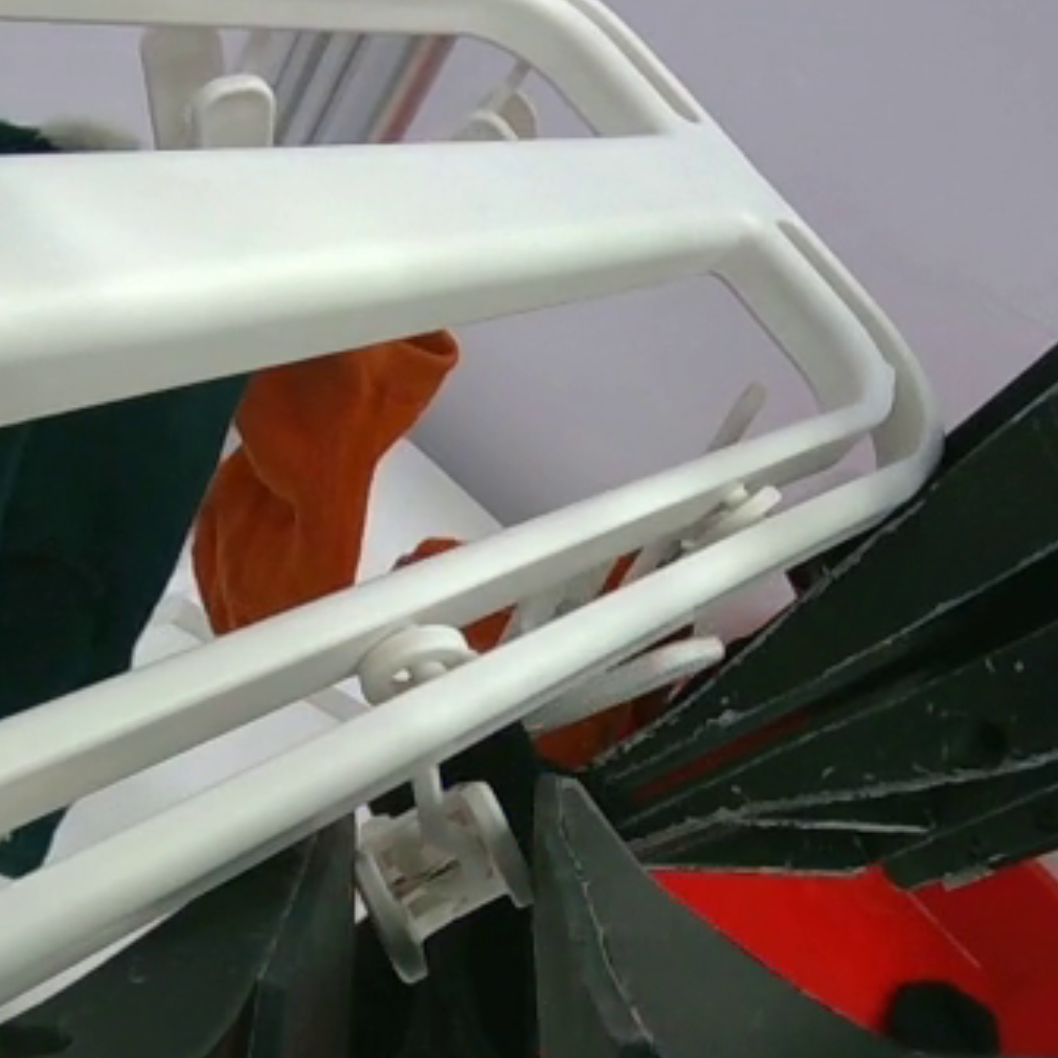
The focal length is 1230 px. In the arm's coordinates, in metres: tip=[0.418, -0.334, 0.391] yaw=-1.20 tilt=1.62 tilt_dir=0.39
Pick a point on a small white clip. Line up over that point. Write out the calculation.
Small white clip: at (434, 858)
Where the gripper would land: (441, 812)
Offset right in the image ≈ 0.002 m
Offset up in the image ≈ -0.003 m
Image right, in the arm's axes = (cos(yaw), sin(yaw)) = (cos(-1.20), sin(-1.20)) = (0.362, -0.932)
Image up, in the arm's axes = (-sin(yaw), cos(yaw)) = (0.932, 0.362)
Move = offset right × image right + offset up × image up = 0.002 × (0.362, -0.932) + (-0.003) × (0.932, 0.362) = (-0.002, -0.003) m
New position = tip + move = (0.418, -0.334) + (-0.002, -0.003) = (0.416, -0.337) m
Length of the move = √((-0.002)² + (-0.003)²) = 0.004 m
Already lined up (within 0.02 m)? 0.004 < 0.02, so yes
